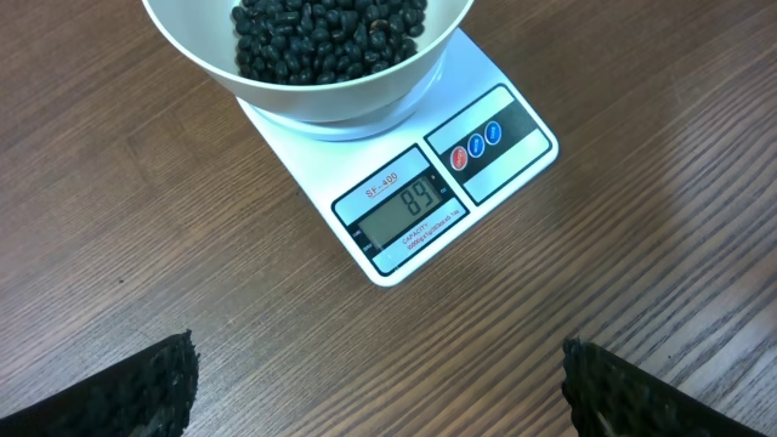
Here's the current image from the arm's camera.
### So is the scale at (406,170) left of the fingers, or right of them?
right

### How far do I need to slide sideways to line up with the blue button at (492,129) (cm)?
7 centimetres right

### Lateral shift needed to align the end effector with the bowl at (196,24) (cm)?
11 centimetres left

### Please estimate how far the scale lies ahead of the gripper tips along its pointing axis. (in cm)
about 16 centimetres

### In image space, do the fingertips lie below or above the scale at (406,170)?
below

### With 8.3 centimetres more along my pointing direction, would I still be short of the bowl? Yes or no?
yes

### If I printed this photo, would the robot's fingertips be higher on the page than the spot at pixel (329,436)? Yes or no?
yes

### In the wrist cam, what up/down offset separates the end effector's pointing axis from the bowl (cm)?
7 centimetres up

